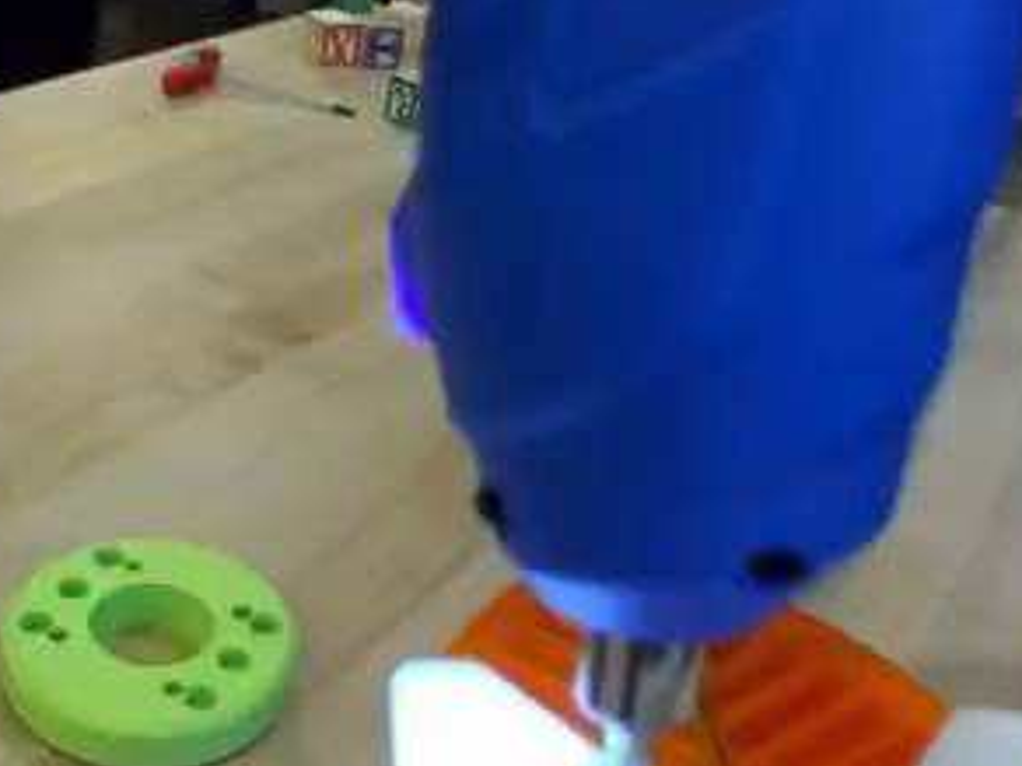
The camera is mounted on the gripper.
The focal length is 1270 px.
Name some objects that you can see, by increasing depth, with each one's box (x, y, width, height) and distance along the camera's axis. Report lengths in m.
wooden letter block: [385, 70, 35, 59], 0.823 m
red screwdriver: [161, 45, 196, 74], 0.837 m
wooden letter block: [308, 10, 60, 56], 0.907 m
wooden letter block: [378, 0, 52, 66], 0.937 m

